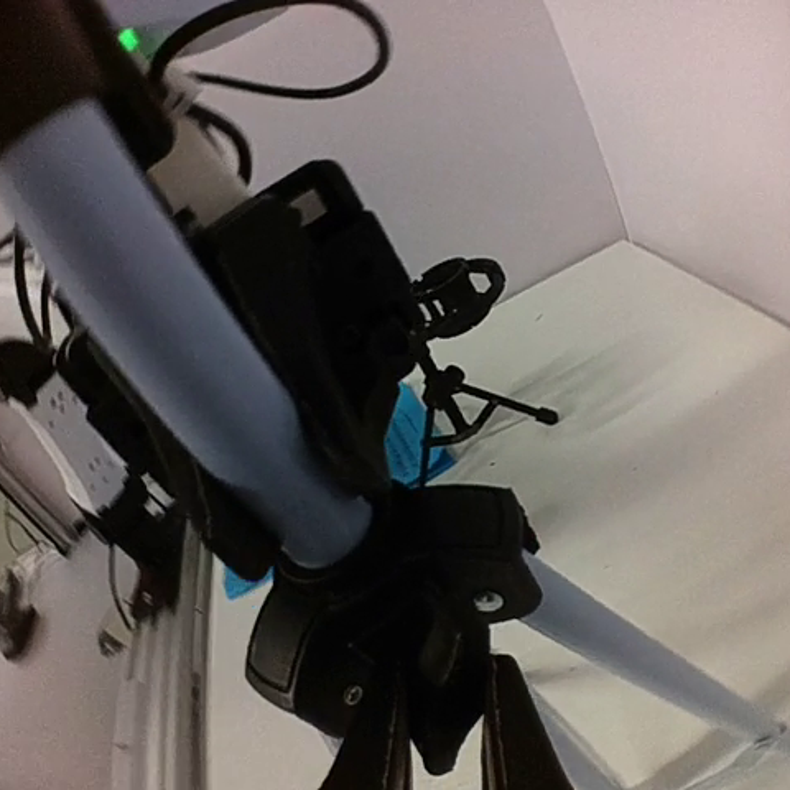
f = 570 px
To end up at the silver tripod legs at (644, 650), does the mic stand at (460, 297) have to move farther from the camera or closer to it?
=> closer
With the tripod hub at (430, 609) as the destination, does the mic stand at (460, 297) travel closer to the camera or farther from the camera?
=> closer
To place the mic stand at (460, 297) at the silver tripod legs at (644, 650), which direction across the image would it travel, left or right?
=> right
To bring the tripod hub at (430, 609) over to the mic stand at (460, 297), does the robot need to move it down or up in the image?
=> up
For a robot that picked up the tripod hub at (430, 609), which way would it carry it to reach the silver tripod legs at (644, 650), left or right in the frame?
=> right
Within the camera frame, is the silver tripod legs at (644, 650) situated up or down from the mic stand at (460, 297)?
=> down
